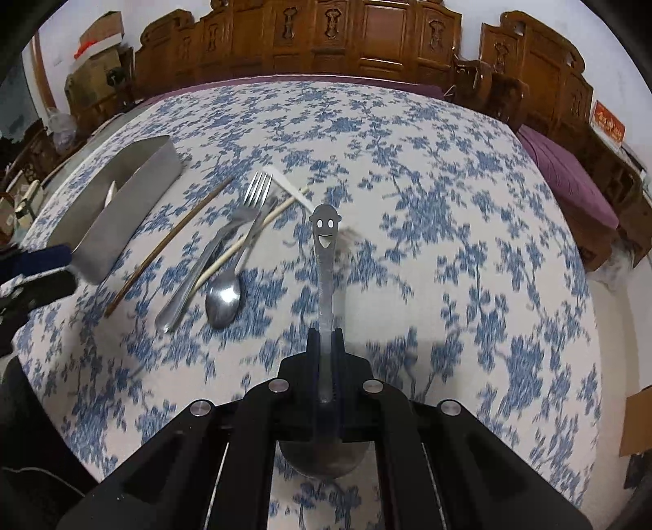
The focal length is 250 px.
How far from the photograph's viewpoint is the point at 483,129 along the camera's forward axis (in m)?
0.38

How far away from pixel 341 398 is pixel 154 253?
23.0 cm

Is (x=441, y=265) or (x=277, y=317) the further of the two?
(x=441, y=265)

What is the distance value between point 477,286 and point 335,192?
6.48 inches

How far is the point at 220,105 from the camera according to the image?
0.44 metres

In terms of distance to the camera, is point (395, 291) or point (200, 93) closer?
point (395, 291)

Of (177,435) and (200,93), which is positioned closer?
(177,435)

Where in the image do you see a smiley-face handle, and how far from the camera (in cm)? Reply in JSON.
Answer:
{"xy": [326, 244], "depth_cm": 15.9}

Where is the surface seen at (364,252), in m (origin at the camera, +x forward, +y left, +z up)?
(0.207, -0.033, 0.019)

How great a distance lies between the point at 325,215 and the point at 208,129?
0.36m

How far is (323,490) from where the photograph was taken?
0.372 ft

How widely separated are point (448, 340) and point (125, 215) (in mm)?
337

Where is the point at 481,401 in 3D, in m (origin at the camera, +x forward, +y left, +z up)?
(0.138, -0.112, -0.091)

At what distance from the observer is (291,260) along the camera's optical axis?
0.669 feet

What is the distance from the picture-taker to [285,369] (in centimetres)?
9.1

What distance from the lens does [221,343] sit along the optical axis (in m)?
0.17

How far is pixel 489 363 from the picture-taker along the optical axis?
0.500 ft

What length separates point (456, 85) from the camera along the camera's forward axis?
2.144 ft
